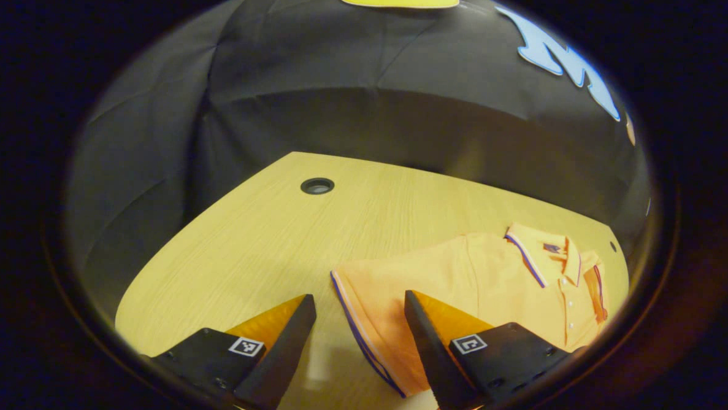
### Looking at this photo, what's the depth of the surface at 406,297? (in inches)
5.3 inches.

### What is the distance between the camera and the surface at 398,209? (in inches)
11.1 inches.

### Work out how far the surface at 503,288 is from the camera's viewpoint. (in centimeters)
15.2 centimeters.

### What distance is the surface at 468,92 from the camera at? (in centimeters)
28.6 centimeters.

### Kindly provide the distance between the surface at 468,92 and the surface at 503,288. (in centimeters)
38.2 centimeters.

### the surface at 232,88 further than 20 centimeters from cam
Yes.

